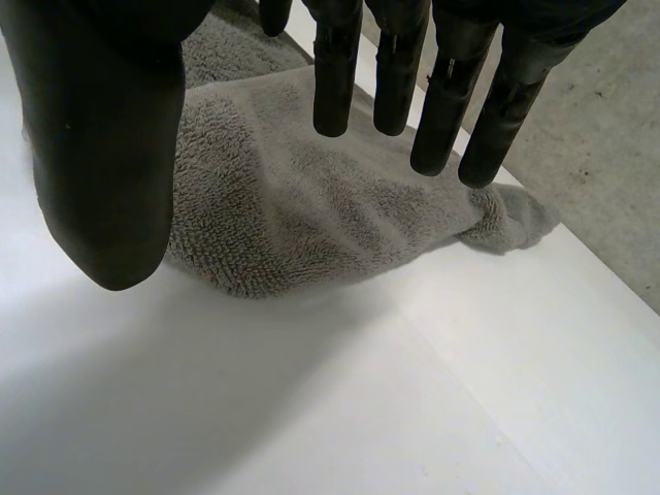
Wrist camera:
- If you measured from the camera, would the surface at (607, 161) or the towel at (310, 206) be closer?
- The towel at (310, 206)
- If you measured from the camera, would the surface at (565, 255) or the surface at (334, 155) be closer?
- The surface at (334, 155)
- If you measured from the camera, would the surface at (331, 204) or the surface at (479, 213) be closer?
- The surface at (331, 204)
